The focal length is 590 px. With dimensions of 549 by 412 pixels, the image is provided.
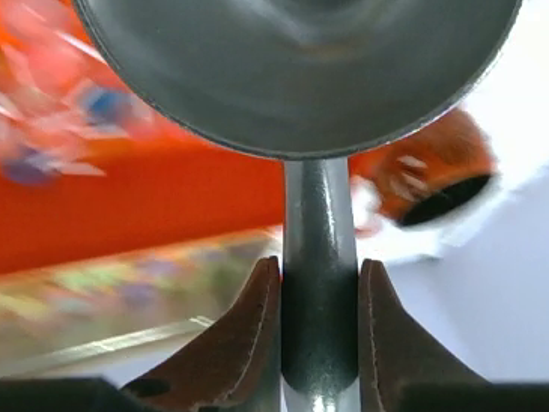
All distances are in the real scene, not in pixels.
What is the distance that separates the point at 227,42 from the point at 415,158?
0.240m

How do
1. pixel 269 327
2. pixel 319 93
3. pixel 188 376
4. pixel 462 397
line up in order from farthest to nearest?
pixel 319 93
pixel 269 327
pixel 188 376
pixel 462 397

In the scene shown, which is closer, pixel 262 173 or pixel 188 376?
pixel 188 376

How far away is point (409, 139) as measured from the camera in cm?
34.5

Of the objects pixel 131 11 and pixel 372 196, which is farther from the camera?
pixel 372 196

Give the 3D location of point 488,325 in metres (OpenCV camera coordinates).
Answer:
(0.250, 0.141, 0.671)

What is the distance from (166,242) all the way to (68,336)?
19.9 cm

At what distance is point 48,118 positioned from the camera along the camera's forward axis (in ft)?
0.857

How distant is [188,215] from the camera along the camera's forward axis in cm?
30.5

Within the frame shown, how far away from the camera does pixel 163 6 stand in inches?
4.42

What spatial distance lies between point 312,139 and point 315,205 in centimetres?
1.5

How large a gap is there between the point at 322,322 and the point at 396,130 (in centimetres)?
4.3

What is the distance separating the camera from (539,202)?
58.4 centimetres

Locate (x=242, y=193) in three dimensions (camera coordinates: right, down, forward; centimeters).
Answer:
(-1.6, -0.7, 31.7)

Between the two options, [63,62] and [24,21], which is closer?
[24,21]

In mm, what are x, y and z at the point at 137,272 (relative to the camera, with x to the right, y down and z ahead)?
(-95, 47, 434)

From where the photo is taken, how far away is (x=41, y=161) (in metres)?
0.283

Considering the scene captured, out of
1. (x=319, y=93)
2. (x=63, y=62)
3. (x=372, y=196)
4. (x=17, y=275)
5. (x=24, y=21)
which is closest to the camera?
(x=319, y=93)

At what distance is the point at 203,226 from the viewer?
0.305 meters

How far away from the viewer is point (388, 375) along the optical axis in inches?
3.00

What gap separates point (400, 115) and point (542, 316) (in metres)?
0.562

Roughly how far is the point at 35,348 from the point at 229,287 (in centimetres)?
14.0

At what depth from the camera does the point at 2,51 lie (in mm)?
224
